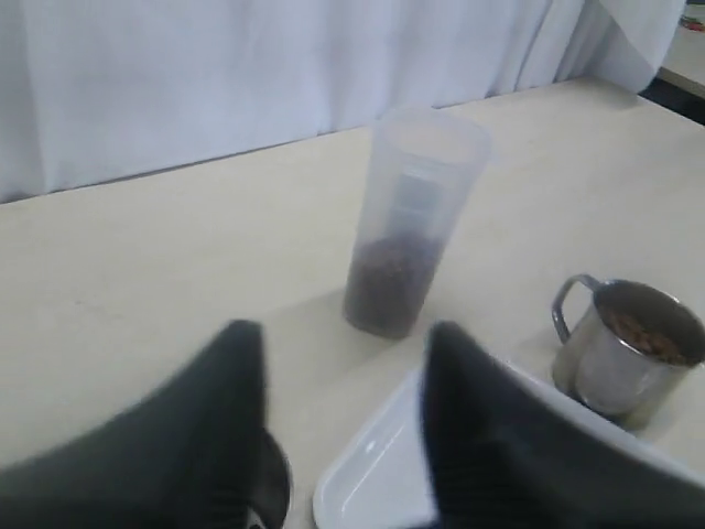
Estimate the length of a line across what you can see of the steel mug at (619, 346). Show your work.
Actual size: about 11.4 cm
Endpoints: (552, 313), (680, 377)
Size in pixels = sqrt((680 - 552)^2 + (377 - 313)^2) = 143 px
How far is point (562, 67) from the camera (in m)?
0.975
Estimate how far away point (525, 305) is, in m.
0.495
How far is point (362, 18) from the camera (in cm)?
61.5
